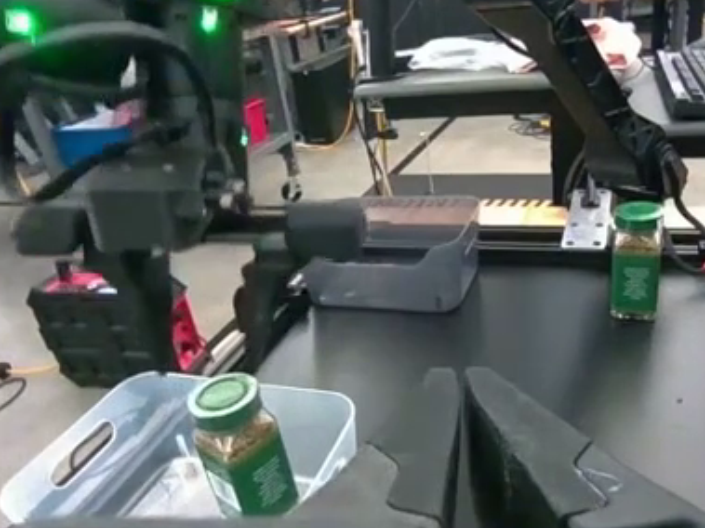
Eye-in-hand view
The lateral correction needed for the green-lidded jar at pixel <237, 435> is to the left.
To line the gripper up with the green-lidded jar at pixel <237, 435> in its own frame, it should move 11.5 cm left and 15.9 cm down.
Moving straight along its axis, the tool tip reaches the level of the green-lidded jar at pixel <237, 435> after 22.1 cm.
